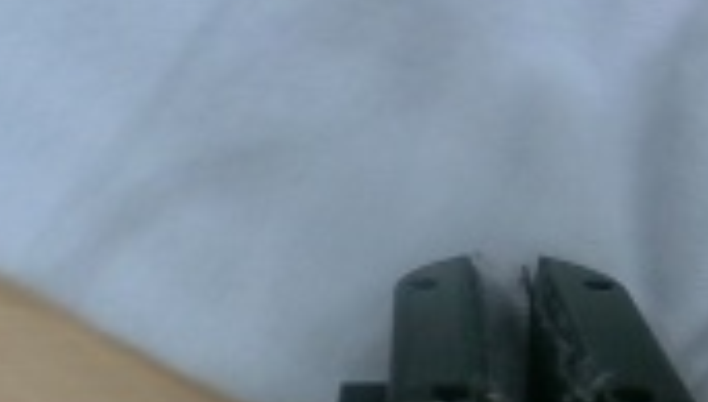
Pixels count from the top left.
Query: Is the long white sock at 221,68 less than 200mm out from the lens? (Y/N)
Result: Y
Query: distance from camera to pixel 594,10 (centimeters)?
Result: 11.1cm
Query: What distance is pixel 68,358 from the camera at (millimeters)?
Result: 113mm
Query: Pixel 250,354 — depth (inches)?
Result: 3.8in
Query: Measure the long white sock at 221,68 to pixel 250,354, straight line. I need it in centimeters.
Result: 3.4cm
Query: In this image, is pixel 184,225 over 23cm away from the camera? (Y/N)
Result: N
